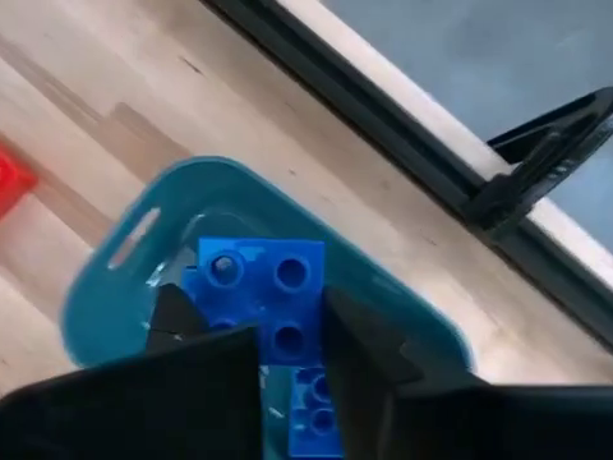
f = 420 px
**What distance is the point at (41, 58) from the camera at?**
Around 0.217 m

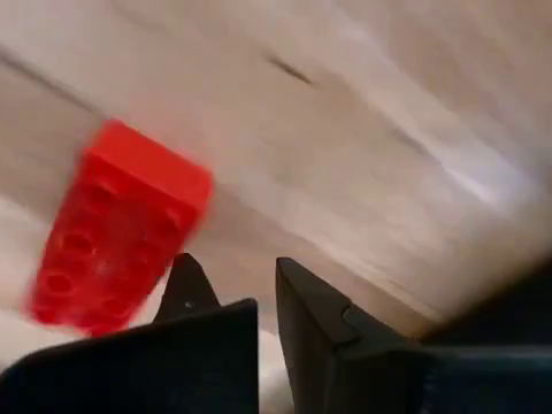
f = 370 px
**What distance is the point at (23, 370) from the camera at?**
Around 0.034 m

